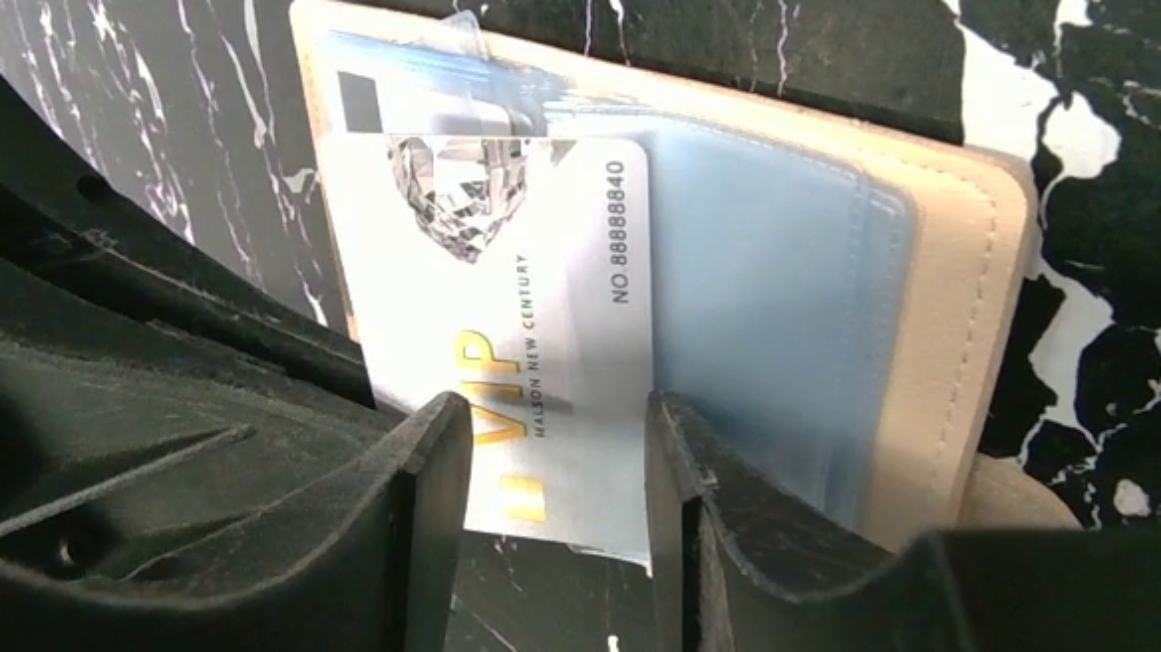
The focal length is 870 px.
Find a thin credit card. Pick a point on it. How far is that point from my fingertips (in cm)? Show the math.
Where the fingertips would meet: at (552, 411), depth ≈ 14.9 cm
Thin credit card: at (488, 225), depth ≈ 14.1 cm
Ahead = object depth − fingertip depth = 14.1 − 14.9 = -0.8 cm
Right of the fingertips ≈ -1.0 cm
Down from the fingertips ≈ -3.1 cm
Total distance = √(ahead² + right² + down²) = √((-0.8)² + (-1.0)² + (-3.1)²) = 3.4 cm
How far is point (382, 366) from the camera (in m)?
0.157
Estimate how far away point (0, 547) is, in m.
0.148
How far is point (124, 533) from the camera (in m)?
0.160
